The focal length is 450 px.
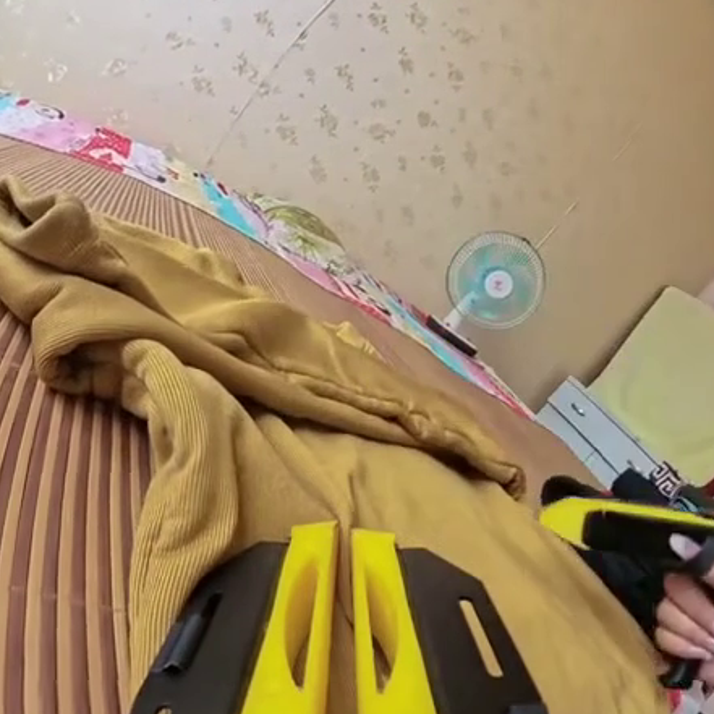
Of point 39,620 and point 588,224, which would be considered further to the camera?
point 588,224

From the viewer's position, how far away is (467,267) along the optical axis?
6.617ft

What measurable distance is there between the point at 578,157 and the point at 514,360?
1.23 meters

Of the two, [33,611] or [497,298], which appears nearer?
[33,611]

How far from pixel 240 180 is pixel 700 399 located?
2706 millimetres

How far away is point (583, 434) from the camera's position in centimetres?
266.9

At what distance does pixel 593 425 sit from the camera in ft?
8.72

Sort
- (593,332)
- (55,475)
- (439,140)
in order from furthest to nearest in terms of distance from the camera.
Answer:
(593,332) > (439,140) > (55,475)

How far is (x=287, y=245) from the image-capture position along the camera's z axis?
4.714 ft

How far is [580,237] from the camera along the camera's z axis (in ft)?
8.08

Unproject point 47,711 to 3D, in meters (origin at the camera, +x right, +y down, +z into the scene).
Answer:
(-0.076, 0.074, 0.068)

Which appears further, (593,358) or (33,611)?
(593,358)

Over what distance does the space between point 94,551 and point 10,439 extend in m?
0.06

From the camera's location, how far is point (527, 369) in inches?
111.18

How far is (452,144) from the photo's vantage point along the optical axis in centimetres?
200.2

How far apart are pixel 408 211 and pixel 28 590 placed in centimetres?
214.9

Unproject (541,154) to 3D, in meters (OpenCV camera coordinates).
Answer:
(0.866, -1.054, 2.149)

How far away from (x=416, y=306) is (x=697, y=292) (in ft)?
7.71

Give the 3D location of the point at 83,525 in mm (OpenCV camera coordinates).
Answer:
(-92, 48, 128)

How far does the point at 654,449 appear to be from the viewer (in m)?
2.44

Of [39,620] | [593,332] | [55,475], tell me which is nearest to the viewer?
[39,620]

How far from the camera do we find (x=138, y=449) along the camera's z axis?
18.1 cm

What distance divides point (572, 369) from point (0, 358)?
3.24 m
